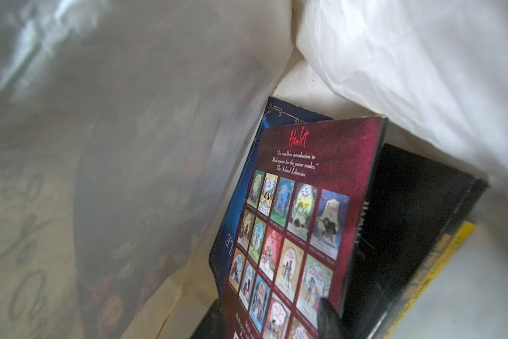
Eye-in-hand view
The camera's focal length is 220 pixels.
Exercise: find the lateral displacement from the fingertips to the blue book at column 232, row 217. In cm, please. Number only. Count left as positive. +3.2
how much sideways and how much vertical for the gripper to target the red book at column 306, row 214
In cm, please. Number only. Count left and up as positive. -2.7, +1.0
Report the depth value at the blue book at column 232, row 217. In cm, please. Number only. 22.8
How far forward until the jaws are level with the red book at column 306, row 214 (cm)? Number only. 5.4
